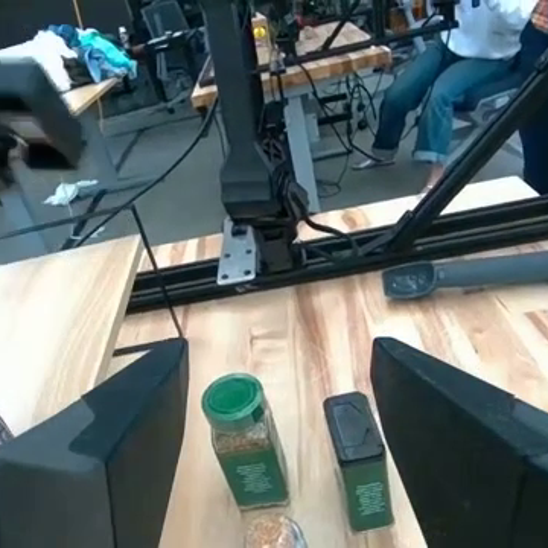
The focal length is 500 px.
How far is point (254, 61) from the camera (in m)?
0.519
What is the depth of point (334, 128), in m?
3.503
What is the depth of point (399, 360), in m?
0.092
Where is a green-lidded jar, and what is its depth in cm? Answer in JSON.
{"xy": [236, 411], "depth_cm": 33.3}
